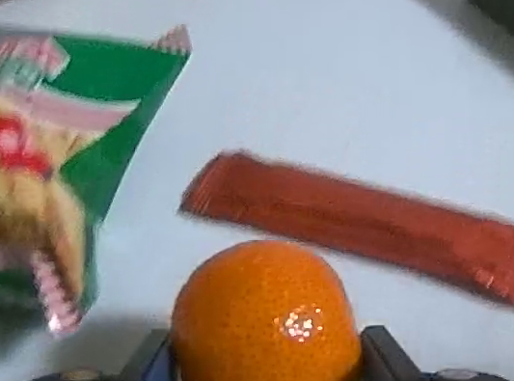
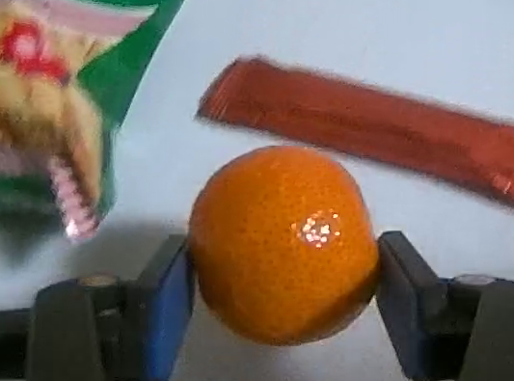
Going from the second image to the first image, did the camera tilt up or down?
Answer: up
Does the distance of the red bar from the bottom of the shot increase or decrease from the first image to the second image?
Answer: increase
